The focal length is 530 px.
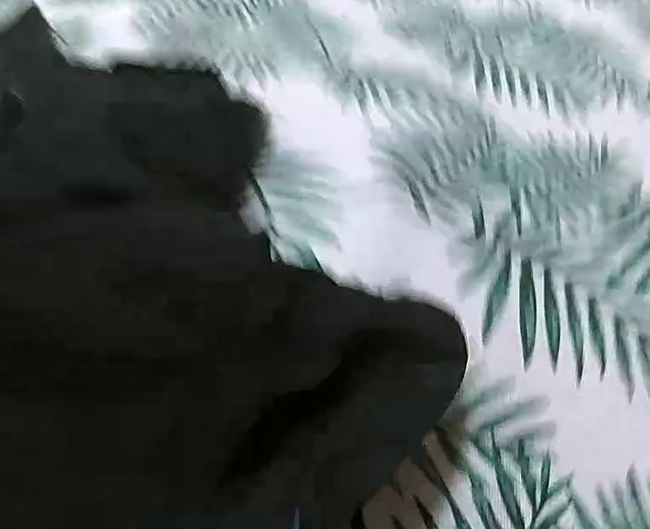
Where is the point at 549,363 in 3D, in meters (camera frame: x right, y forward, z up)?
(0.088, 0.191, -0.035)

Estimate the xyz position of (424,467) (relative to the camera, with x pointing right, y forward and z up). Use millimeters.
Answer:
(32, 159, -64)

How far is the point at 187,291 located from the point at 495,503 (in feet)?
0.40

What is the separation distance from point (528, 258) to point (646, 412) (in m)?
0.09

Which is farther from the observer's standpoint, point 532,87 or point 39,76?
point 532,87

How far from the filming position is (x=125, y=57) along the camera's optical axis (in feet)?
1.21

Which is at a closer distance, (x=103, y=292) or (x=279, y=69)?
(x=103, y=292)

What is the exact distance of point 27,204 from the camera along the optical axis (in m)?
0.21

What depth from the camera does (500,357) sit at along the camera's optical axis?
0.19 metres

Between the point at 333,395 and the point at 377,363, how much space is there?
0.02 meters

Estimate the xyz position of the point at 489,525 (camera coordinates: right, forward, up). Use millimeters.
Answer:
(53, 146, -79)

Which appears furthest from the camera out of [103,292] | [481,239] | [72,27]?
[72,27]

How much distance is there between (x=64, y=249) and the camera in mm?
181

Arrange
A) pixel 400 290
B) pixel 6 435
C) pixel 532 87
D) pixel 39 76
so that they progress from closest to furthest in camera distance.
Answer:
pixel 6 435 < pixel 400 290 < pixel 39 76 < pixel 532 87

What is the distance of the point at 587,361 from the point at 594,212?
0.10 m

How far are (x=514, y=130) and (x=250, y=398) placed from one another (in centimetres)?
24.0

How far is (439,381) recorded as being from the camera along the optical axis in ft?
0.52

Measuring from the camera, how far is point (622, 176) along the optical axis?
0.27 metres

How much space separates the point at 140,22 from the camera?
42.1cm

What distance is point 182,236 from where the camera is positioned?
185 millimetres

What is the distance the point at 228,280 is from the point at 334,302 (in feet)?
0.12

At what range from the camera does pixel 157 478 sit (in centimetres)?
13.6
